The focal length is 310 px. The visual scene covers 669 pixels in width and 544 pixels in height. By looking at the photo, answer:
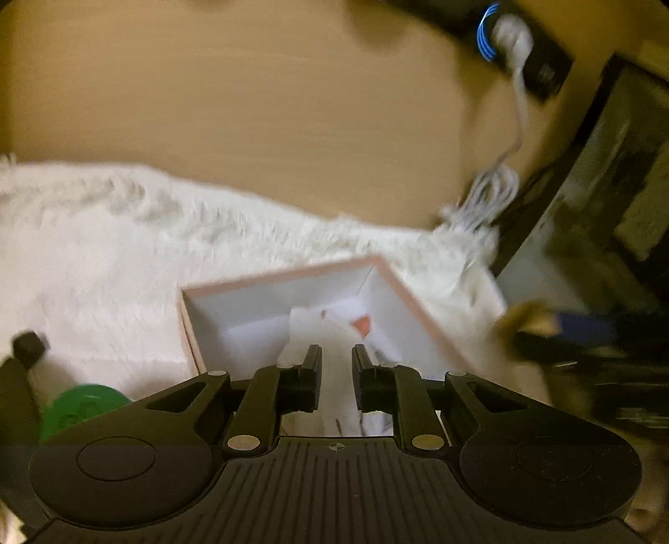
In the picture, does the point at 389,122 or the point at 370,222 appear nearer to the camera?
the point at 389,122

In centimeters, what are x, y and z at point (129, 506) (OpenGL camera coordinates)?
(-3.9, -4.3, -3.7)

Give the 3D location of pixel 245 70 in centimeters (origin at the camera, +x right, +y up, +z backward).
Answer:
(-7.2, 16.8, -20.8)

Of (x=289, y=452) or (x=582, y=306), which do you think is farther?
(x=582, y=306)

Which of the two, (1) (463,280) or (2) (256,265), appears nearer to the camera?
(2) (256,265)

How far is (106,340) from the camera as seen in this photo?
0.20 meters

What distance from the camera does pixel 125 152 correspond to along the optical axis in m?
0.22

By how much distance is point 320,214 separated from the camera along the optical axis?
0.33 m

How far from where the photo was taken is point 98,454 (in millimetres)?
48

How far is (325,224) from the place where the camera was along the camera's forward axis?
318 millimetres

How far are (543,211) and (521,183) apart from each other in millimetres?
60

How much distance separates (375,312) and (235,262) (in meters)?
0.14

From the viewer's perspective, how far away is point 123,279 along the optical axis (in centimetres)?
21.3

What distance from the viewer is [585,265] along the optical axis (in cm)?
29.1

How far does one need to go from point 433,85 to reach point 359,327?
0.25 meters

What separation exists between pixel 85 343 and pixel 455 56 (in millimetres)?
415

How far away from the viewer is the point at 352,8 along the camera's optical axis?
0.19 metres
